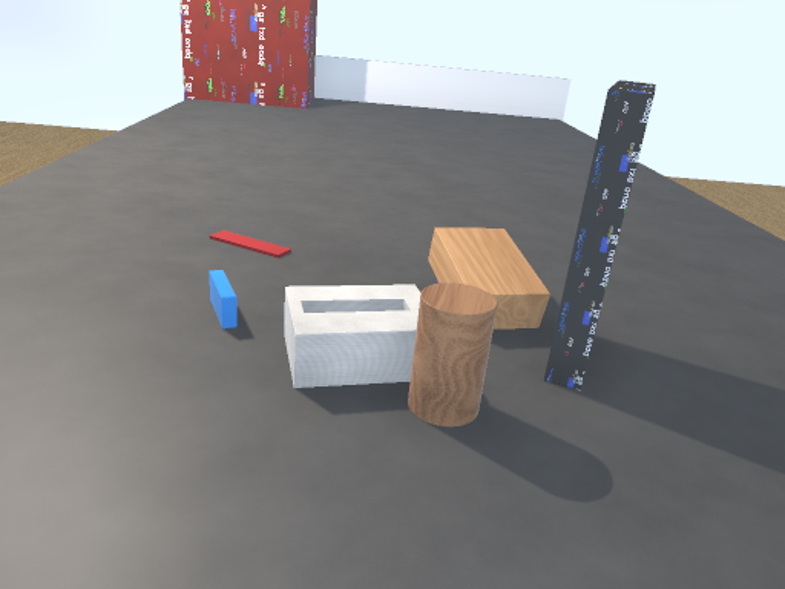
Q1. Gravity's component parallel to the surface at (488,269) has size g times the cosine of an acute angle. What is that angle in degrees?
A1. 78

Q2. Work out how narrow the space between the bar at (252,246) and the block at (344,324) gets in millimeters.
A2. 169

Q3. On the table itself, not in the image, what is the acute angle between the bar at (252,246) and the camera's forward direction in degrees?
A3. 66

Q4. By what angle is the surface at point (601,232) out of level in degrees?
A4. 90

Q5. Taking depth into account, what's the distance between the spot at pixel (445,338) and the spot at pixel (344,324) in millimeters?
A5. 86

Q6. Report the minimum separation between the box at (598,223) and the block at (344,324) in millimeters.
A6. 82

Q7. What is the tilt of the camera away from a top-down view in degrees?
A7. 66

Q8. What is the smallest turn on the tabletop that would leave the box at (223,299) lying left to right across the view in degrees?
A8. 66

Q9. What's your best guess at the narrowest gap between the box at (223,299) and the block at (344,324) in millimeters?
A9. 39

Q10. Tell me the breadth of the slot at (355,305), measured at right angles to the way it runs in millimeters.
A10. 21

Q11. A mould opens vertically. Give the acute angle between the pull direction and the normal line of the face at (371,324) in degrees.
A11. 1

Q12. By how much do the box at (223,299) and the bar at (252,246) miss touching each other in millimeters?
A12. 113

